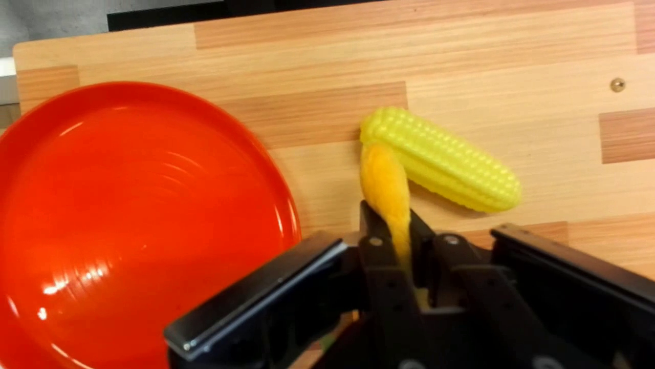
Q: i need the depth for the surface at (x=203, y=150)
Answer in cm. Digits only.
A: 21.5
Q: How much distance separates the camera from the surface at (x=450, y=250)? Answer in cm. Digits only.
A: 12.0
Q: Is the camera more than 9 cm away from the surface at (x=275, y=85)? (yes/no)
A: Yes
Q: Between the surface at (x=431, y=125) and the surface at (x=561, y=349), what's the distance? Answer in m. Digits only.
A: 0.143
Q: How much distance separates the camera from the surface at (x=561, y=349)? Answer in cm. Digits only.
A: 7.2
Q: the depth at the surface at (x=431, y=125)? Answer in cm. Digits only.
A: 19.9
